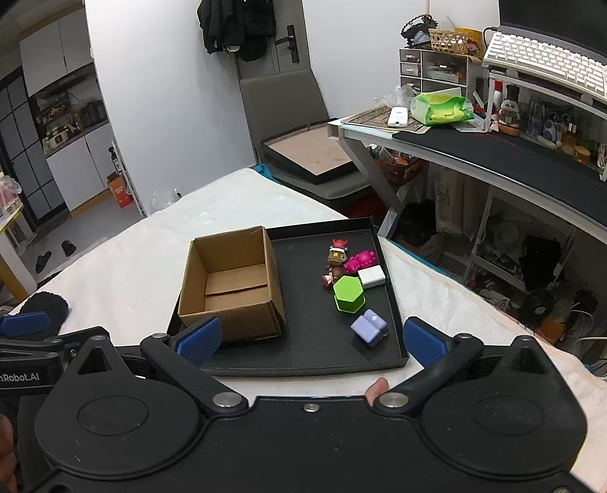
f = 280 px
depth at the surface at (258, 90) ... 100.6 centimeters
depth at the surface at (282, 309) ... 47.3 centimeters
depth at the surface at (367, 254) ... 54.8 centimeters
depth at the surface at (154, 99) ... 136.2 centimeters
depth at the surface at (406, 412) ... 5.2 centimeters
